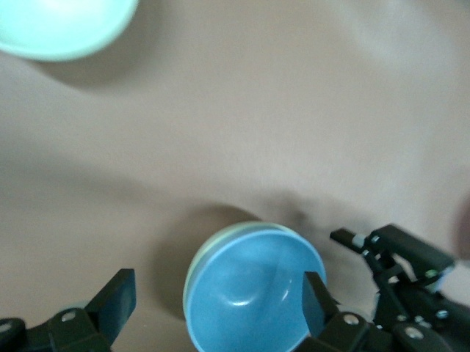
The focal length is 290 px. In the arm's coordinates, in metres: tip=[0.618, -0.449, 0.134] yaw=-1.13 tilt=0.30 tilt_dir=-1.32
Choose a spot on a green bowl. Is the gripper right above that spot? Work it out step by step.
Green bowl: at (192, 273)
Going straight down, the gripper lands at: (189, 222)
Offset right in the image ≈ -0.006 m
Offset up in the image ≈ -0.027 m
Image right, in the arm's axes = (cos(yaw), sin(yaw)) = (cos(-1.13), sin(-1.13)) = (0.427, -0.904)
Image up, in the arm's axes = (-sin(yaw), cos(yaw)) = (0.904, 0.427)
Move = offset right · image right + offset up · image up = -0.006 · (0.427, -0.904) + (-0.027) · (0.904, 0.427) = (-0.027, -0.006) m
New position = tip + move = (0.618, -0.449) + (-0.027, -0.006) = (0.591, -0.455) m
Distance to move = √((-0.027)² + (-0.006)²) = 0.028 m
Lined up (within 0.02 m)? 0.028 ≥ 0.02, so no
